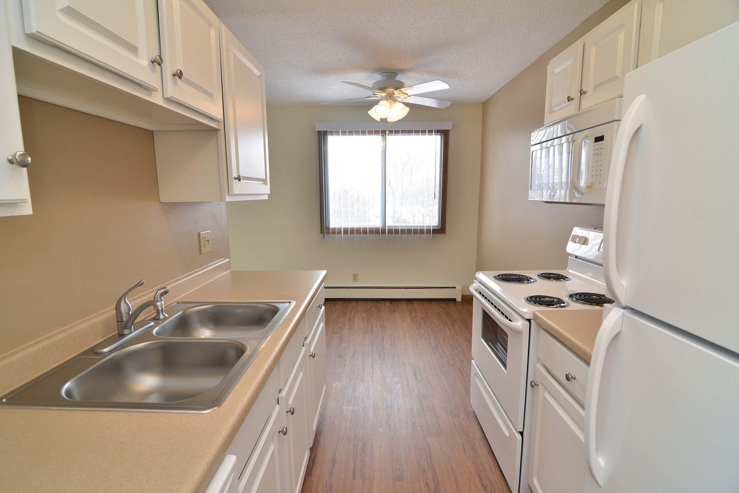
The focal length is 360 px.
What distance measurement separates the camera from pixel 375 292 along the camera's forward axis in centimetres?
468

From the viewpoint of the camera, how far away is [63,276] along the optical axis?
1112 millimetres

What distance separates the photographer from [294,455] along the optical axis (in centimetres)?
147

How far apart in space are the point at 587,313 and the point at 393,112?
216 centimetres

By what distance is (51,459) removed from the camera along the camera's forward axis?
690 mm

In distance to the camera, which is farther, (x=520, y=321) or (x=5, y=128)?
(x=520, y=321)

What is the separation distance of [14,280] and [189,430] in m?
0.66

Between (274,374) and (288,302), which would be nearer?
(274,374)

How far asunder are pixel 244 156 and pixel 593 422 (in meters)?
1.72

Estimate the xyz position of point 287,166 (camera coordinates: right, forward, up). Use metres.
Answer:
(-1.03, 4.51, 1.00)

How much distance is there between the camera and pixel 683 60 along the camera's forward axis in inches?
26.1

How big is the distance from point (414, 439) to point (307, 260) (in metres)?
2.92

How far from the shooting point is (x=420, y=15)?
2.21 metres

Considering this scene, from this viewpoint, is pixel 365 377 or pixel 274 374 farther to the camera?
pixel 365 377

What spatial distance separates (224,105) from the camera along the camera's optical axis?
1.58 m

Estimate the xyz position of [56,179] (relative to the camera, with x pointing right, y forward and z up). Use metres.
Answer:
(-0.95, 1.09, 0.20)

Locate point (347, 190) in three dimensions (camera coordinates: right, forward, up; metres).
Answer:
(-0.27, 4.44, 0.69)

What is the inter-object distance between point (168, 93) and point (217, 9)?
138 cm

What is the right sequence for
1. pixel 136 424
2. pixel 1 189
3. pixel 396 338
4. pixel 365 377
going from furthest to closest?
pixel 396 338, pixel 365 377, pixel 136 424, pixel 1 189

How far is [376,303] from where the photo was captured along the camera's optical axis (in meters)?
4.59

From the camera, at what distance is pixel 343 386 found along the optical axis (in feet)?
8.75

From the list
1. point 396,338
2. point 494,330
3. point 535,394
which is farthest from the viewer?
point 396,338

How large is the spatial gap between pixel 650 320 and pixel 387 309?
3.68 metres
